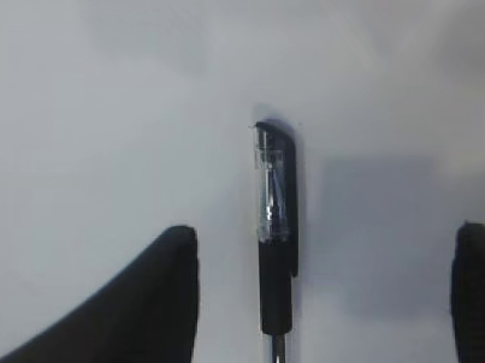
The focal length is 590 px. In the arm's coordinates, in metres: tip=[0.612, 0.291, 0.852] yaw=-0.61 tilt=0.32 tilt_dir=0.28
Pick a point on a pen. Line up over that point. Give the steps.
Pen: at (276, 227)
Spot straight below the gripper: (278, 183)
Gap right in the picture ≈ -0.001 m
Gap up in the picture ≈ -0.015 m
Picture right, in the arm's axes = (cos(yaw), sin(yaw)) = (cos(-0.61), sin(-0.61)) = (0.820, -0.573)
Picture up, in the arm's axes = (-sin(yaw), cos(yaw)) = (0.573, 0.820)
Move = gap right * picture right + gap up * picture up = -0.001 * (0.820, -0.573) + (-0.015) * (0.573, 0.820) = (-0.009, -0.012) m
Goal = tip + move = (0.612, 0.291) + (-0.009, -0.012) = (0.603, 0.279) m
Length of the move = sqrt((-0.009)^2 + (-0.012)^2) = 0.015 m
Lined up already (within 0.02 m)? 0.015 < 0.02, so yes
